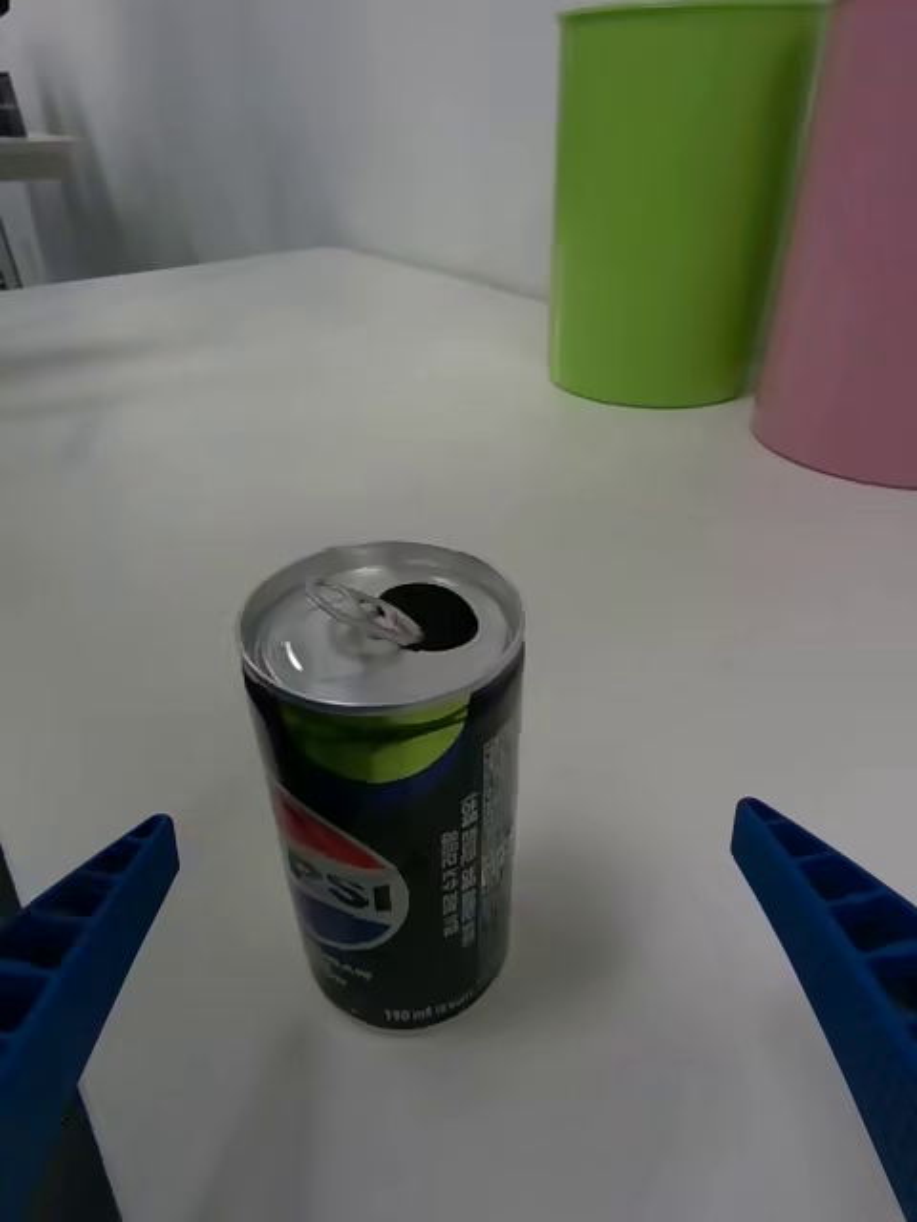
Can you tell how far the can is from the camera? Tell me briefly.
Maybe 126 mm.
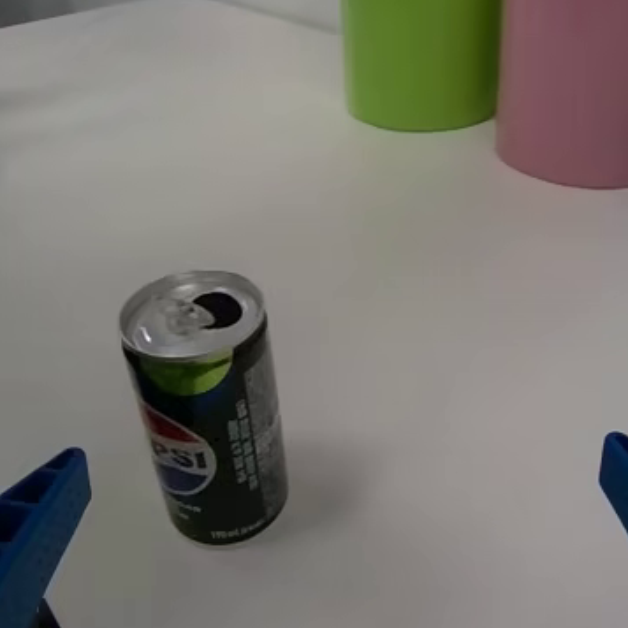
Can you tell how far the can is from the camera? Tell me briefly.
Maybe 239 mm.
